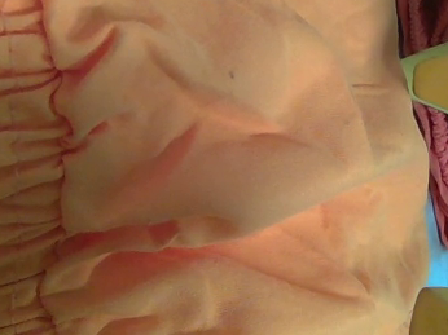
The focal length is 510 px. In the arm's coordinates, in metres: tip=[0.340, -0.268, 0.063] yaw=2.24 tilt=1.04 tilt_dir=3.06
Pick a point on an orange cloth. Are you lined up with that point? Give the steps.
Orange cloth: pixel (95, 84)
Spot straight below the gripper: (137, 303)
Offset right in the image ≈ -0.015 m
Offset up in the image ≈ 0.042 m
Image right, in the arm's axes = (cos(yaw), sin(yaw)) = (cos(2.24), sin(2.24)) = (-0.620, 0.784)
Image up, in the arm's axes = (-sin(yaw), cos(yaw)) = (-0.784, -0.620)
Move = offset right × image right + offset up × image up = -0.015 × (-0.620, 0.784) + 0.042 × (-0.784, -0.620) = (-0.024, -0.038) m
Target = tip + move = (0.340, -0.268) + (-0.024, -0.038) = (0.316, -0.306) m
Distance to move = √((-0.024)² + (-0.038)²) = 0.045 m
Lined up (within 0.02 m)? 0.045 ≥ 0.02, so no
